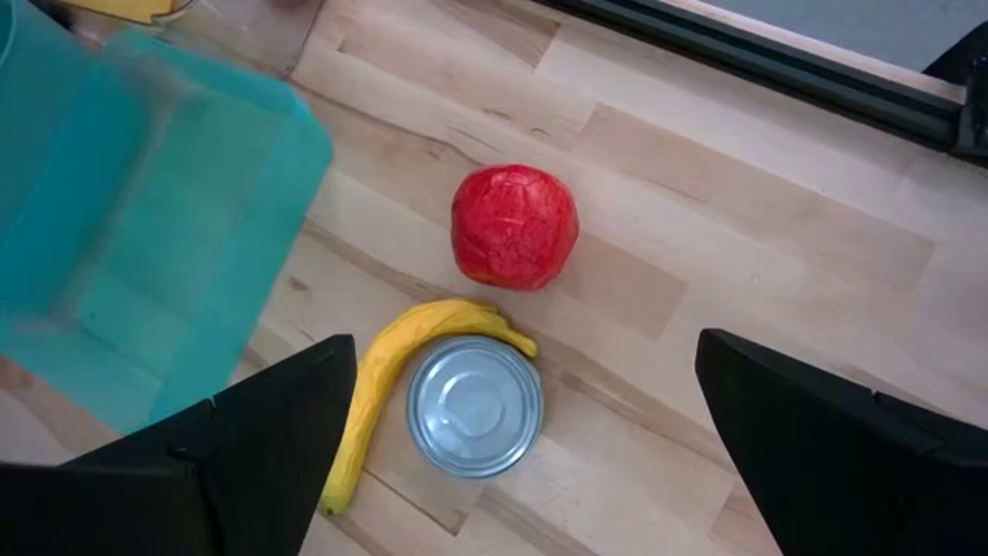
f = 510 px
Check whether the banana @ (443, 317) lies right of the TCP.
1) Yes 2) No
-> 2
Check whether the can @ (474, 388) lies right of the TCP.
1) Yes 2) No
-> 2
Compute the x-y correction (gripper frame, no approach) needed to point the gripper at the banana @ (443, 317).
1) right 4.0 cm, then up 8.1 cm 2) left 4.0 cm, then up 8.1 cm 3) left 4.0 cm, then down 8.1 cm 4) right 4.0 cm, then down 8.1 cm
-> 3
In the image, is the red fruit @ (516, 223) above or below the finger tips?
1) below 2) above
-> 2
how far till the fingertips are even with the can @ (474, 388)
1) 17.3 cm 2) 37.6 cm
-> 1
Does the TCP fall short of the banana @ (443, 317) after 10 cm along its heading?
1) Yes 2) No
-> 1
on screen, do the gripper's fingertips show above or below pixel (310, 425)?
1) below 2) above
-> 2
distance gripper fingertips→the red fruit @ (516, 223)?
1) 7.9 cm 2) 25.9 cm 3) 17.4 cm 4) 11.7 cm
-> 3
